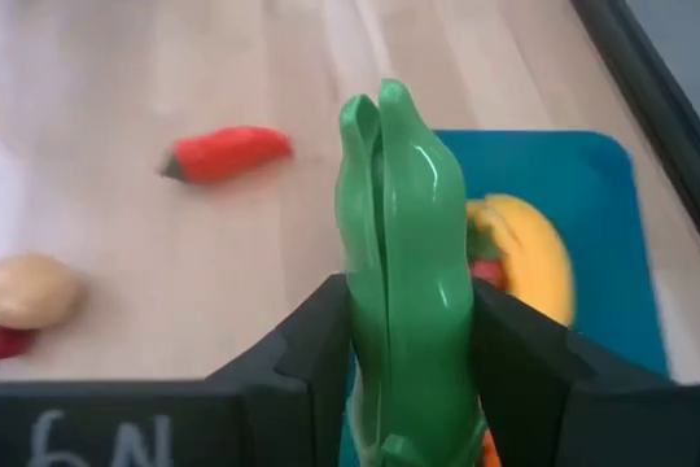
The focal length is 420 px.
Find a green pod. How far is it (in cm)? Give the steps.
Location: (402, 213)
Edges: (349, 279), (468, 270)
Apparent size = √((468 - 349)² + (279 - 270)²) = 119 px
Actual size ≈ 2.6 cm
Depth = focal length × actual size / apparent size = 420 × 2.6 / 119 = 9.2 cm
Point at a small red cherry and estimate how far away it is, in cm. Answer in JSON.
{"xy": [7, 343], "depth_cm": 24.3}
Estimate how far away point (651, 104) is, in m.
0.27
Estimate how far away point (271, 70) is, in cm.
33.2
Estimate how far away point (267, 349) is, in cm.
6.6
